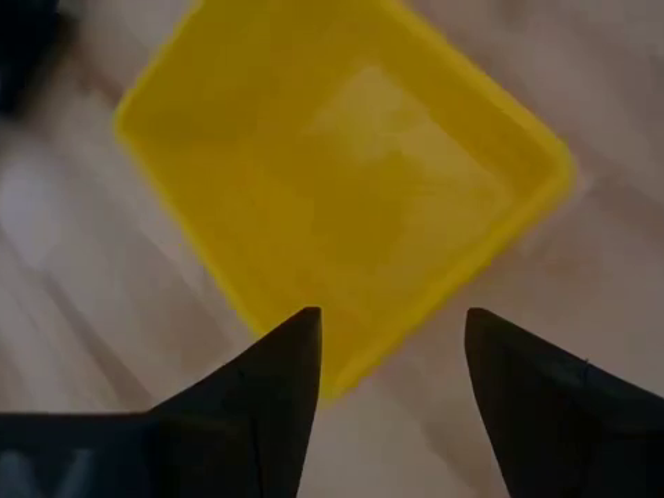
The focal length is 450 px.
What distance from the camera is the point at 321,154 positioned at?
0.821ft

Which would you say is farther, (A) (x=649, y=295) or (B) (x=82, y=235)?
(B) (x=82, y=235)

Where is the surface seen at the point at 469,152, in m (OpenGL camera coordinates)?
(0.067, 0.047, -0.215)

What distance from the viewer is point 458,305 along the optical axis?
0.699 ft

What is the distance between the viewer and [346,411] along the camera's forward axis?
0.759 feet

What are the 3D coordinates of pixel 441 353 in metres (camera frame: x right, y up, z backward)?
(0.054, -0.051, -0.214)

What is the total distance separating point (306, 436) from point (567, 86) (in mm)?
198

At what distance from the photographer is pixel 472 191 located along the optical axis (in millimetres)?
212

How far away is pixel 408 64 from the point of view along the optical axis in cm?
23.2

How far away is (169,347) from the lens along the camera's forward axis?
287mm

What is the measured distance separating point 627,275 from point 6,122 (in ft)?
1.521

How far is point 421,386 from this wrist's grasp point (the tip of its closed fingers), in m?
0.121

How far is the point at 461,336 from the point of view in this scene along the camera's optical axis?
0.692 feet

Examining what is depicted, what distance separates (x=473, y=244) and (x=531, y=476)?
14.5cm

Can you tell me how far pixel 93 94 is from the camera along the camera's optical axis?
345mm

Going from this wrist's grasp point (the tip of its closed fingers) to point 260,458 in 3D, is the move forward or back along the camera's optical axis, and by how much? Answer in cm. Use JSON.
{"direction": "back", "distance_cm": 5.0}

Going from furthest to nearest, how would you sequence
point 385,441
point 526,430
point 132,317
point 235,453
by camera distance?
point 132,317, point 385,441, point 526,430, point 235,453

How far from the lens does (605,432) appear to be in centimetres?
5.5

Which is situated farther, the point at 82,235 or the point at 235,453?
the point at 82,235

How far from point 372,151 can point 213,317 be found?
0.137m

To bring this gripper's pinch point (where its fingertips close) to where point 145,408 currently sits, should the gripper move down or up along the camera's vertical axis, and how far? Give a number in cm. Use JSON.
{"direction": "down", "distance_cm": 8.1}

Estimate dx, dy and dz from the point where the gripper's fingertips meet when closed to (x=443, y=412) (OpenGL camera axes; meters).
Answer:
(0.036, -0.059, -0.102)

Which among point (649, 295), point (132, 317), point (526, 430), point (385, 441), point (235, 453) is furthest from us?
point (132, 317)

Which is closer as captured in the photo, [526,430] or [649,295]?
[526,430]

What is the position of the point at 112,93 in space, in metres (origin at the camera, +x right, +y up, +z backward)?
(-0.159, 0.113, -0.335)

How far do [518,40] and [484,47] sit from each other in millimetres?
16

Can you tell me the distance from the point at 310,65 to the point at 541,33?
0.393ft
